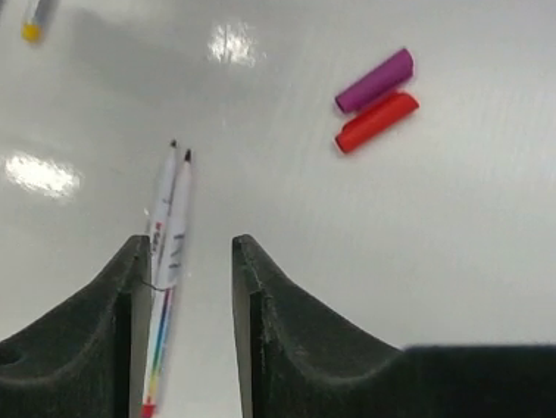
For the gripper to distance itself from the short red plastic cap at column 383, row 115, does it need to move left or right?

Left

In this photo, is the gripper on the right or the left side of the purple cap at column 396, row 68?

Left

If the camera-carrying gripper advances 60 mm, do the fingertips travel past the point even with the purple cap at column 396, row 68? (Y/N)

N

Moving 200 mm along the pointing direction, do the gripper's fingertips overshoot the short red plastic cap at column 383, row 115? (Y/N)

Y

